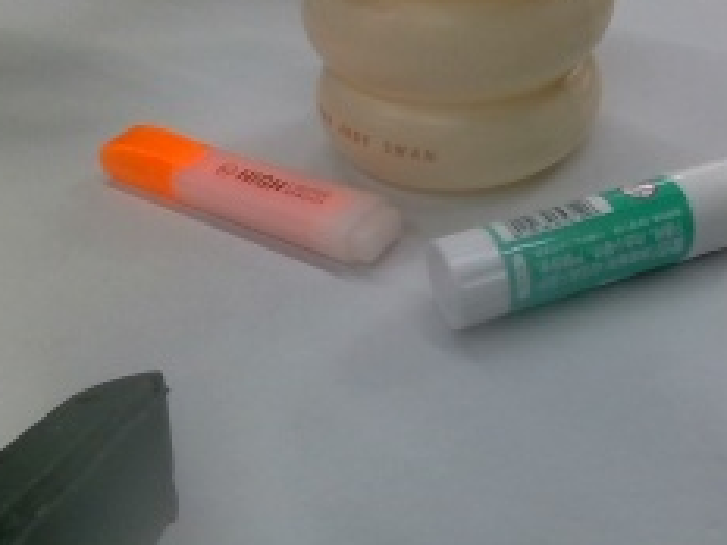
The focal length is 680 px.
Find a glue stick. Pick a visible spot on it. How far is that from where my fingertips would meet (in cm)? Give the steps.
Where the fingertips would meet: pixel (468, 404), depth ≈ 11.2 cm
Glue stick: pixel (596, 239), depth ≈ 18.0 cm
Forward = object depth - fingertip depth = 18.0 - 11.2 = 6.8 cm
Right of the fingertips ≈ 3.9 cm
Down from the fingertips ≈ -3.9 cm
Total distance = √(forward² + right² + down²) = √(6.8² + 3.9² + (-3.9)²) = 8.8 cm
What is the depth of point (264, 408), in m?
0.175
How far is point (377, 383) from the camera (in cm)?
17.8
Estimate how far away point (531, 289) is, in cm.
17.8
